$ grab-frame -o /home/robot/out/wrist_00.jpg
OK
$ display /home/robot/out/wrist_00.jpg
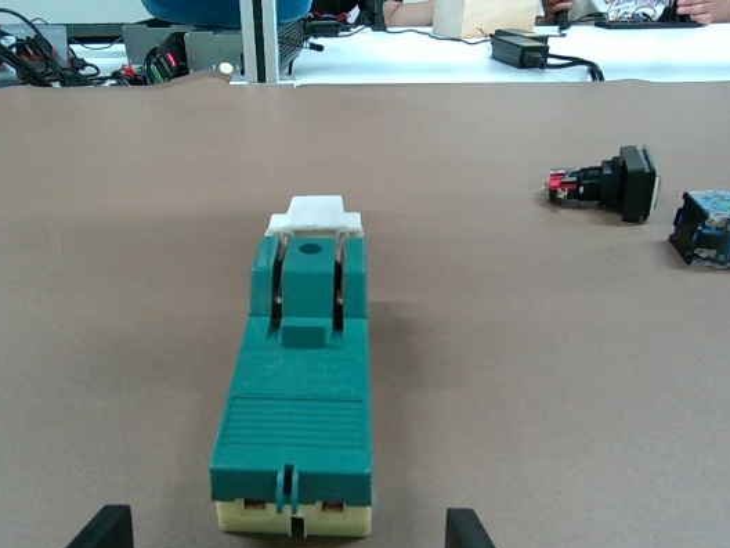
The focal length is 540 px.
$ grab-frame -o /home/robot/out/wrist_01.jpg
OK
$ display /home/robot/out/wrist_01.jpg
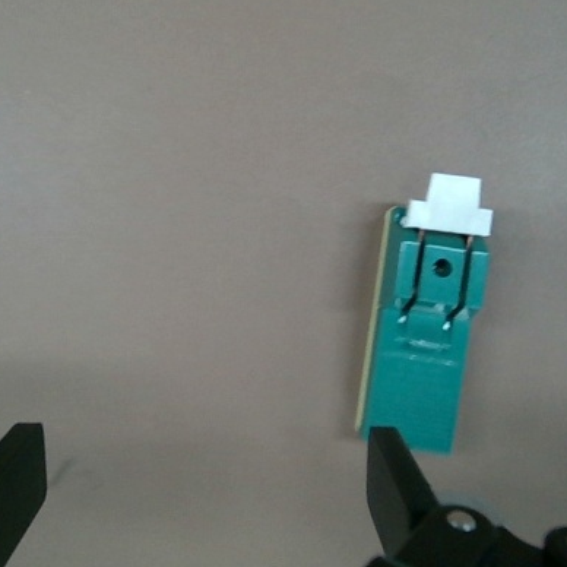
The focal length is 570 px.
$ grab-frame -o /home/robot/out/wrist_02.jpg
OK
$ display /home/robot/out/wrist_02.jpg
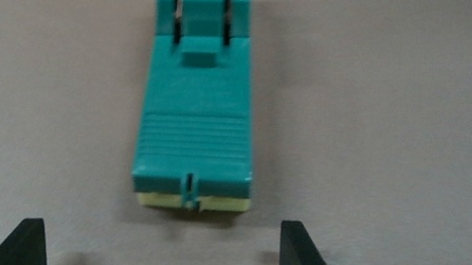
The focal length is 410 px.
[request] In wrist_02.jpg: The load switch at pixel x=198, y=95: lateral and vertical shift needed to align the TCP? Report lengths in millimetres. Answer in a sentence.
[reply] The in-plane displacement between the gripper axis and the load switch at pixel x=198, y=95 amounts to 14 millimetres to the right and 59 millimetres up.
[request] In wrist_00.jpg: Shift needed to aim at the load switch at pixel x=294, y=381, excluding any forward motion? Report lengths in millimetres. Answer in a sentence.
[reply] The in-plane displacement between the gripper axis and the load switch at pixel x=294, y=381 amounts to 2 millimetres to the right and 49 millimetres up.
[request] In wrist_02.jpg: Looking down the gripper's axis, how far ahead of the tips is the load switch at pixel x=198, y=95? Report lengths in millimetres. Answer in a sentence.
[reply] Along the gripper's pointing direction, the load switch at pixel x=198, y=95 lies ahead of the fingertips by 5 millimetres.
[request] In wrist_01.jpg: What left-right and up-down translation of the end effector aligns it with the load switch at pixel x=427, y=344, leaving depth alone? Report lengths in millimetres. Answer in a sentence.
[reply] To line the gripper up with the load switch at pixel x=427, y=344, it should move 101 millimetres to the right and 5 millimetres up.
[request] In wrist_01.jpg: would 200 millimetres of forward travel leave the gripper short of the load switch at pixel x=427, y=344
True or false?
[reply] false
